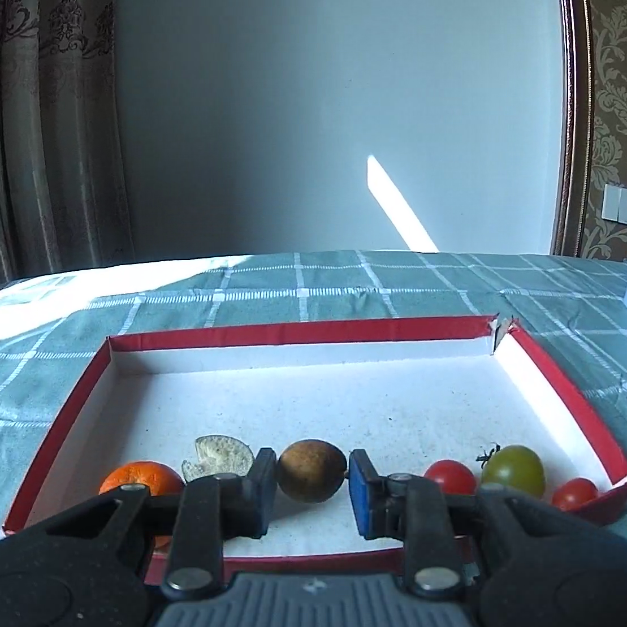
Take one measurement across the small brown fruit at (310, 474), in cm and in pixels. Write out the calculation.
True size ≈ 2.2 cm
Opposite edges: (308, 503), (314, 439)
Size in the image = √((314 − 308)² + (503 − 439)²) = 64 px
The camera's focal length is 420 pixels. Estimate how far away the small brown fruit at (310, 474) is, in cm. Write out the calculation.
Distance from the camera = focal length × true size ÷ size in the image = 420 × 2.2 ÷ 64 = 14.4 cm
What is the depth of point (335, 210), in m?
1.068
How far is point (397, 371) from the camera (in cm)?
31.1
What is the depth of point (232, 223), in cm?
113.4
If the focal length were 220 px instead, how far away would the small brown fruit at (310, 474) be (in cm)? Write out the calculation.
Distance from the camera = focal length × true size ÷ size in the image = 220 × 2.2 ÷ 64 = 7.6 cm
